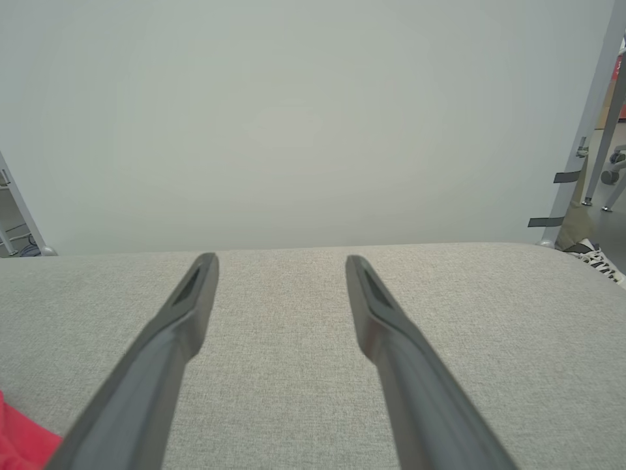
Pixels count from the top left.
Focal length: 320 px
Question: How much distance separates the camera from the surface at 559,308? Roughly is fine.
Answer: 35 cm.

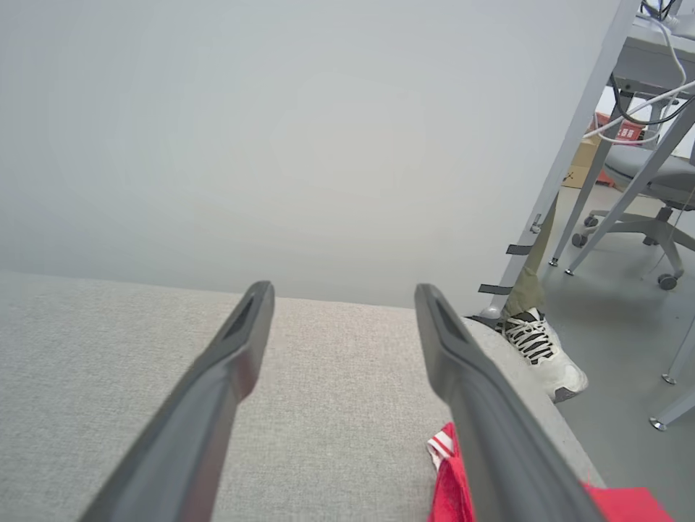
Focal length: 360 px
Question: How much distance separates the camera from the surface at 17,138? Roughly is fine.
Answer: 54 cm.

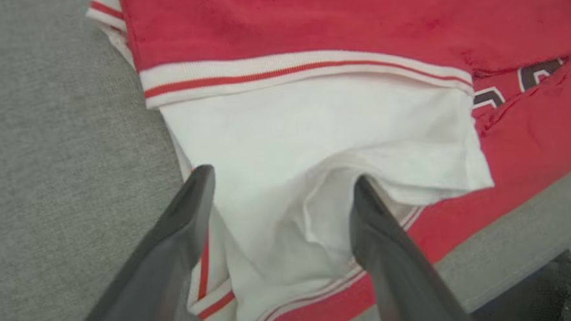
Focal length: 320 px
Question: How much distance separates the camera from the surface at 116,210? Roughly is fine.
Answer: 14 cm.

